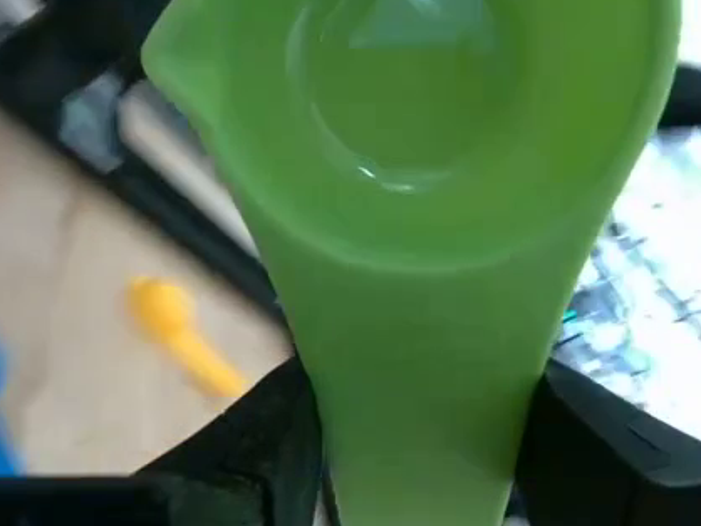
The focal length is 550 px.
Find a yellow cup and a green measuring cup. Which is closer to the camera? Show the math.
Yellow cup: pixel (176, 337), depth ≈ 42.6 cm
Green measuring cup: pixel (418, 153), depth ≈ 7.7 cm
Compare the depths: 7.7 < 42.6
Closer to the camera: green measuring cup
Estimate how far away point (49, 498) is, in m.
0.035
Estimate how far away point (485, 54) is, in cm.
7.2
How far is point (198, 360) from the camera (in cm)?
43.8
